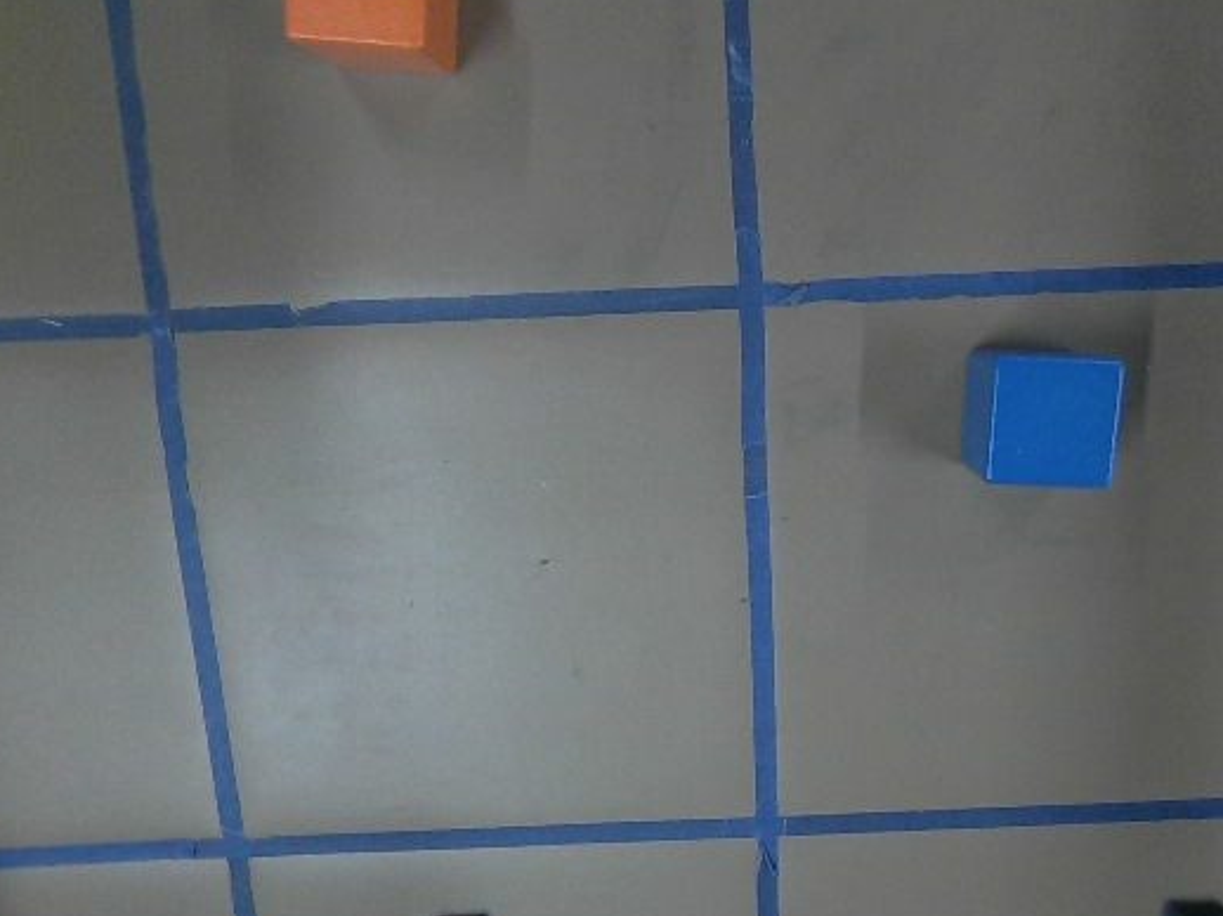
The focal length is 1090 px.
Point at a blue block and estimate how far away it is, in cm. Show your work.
Location: (1042, 411)
Endpoints: (966, 412), (1117, 427)
Size in pixels = sqrt((1117 - 966)^2 + (427 - 412)^2) = 152 px
True size ≈ 5.9 cm
Distance from the camera = focal length * true size / size in pixels = 1090 * 5.9 / 152 = 42.3 cm
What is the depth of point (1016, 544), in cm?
47.7
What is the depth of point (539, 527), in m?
0.473
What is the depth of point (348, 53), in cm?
40.6
